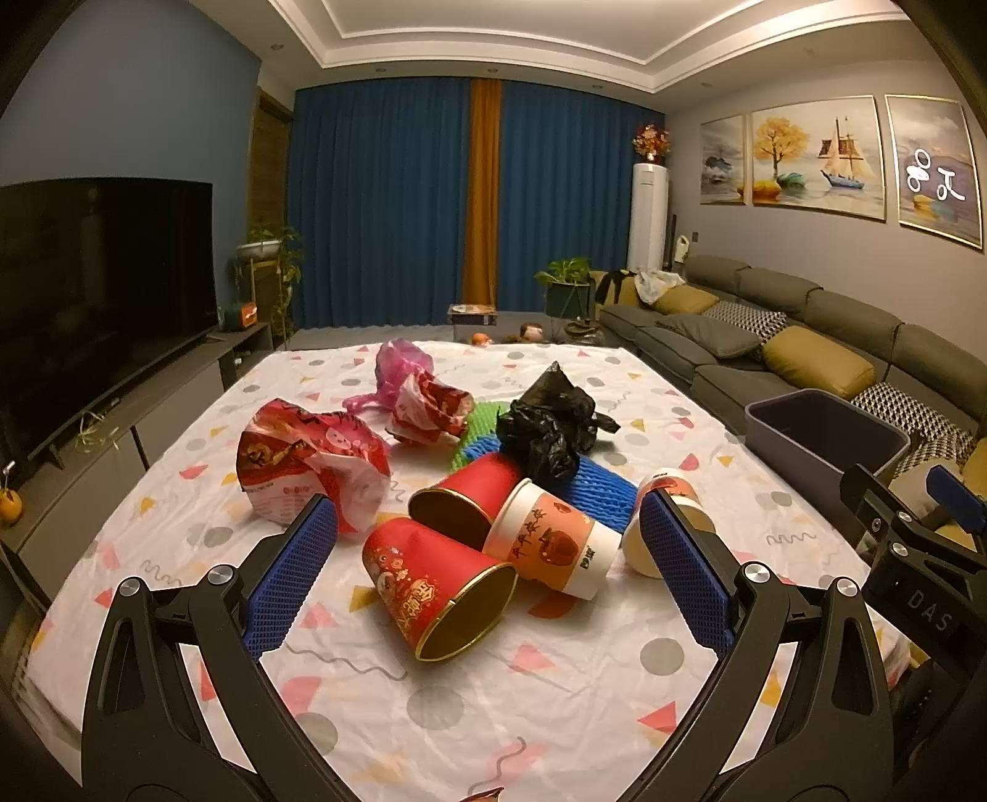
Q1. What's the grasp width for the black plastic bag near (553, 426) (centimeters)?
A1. 8.0 cm or so.

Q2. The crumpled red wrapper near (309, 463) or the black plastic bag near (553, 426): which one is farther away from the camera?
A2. The black plastic bag is deeper.

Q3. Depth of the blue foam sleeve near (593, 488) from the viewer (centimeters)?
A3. About 32.5 cm.

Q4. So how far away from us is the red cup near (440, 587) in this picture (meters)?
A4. It's roughly 0.187 m from the lens.

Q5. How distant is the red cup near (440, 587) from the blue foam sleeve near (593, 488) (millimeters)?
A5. That's roughly 184 mm.

